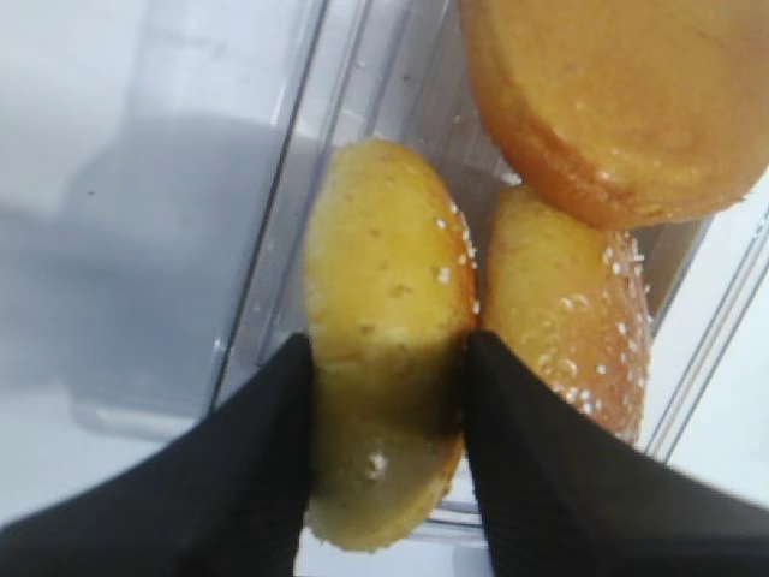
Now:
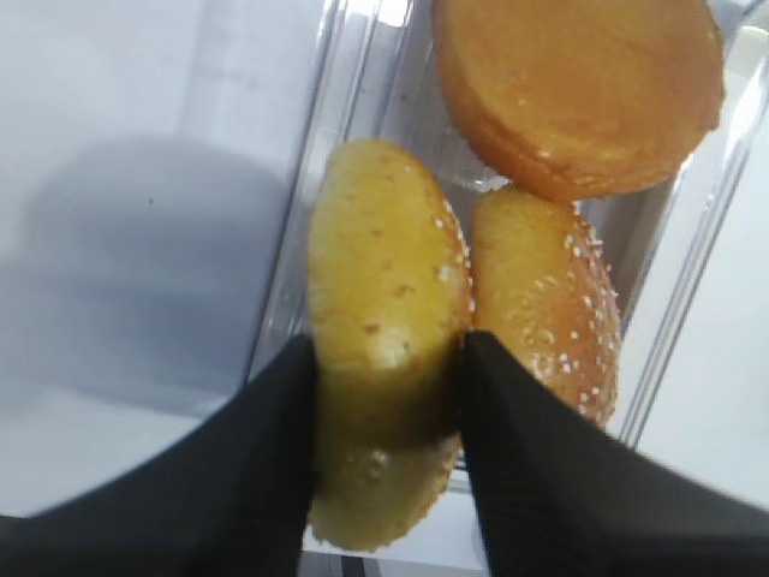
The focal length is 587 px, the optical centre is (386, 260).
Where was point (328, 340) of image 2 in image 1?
moved
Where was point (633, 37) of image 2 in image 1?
[708, 25]
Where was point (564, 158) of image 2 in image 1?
[627, 180]
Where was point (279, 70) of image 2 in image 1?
[254, 35]
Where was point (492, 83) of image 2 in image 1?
[542, 80]
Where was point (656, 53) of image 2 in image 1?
[733, 46]
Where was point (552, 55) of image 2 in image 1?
[615, 45]
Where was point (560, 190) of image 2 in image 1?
[616, 218]
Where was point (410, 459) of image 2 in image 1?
moved
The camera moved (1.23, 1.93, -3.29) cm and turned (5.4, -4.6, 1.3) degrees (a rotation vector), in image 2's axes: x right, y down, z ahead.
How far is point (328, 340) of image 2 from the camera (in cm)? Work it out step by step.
Same point in image 1: it moved, so can't triangulate
Depth by eye ≈ 9.8 cm
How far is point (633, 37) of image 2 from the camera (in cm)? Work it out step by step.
Same point in image 1: (708, 25)
Lens distortion: small
Without the rotation = (708, 25) rotated by (-5.4, 4.6, -1.3) degrees = (755, 70)
Parallax in x = 755 - 633 = 122 px
Pixels from centre = 755 - 386 = 369 px
Depth = (focal length * move right - pixels from centre * move ahead) / parallax = (587 * 1.23 - 369 * (-3.29)) / 122 = (722.01 - (-1214.01)) / 122 = 1936.02 / 122 = 15.9 cm
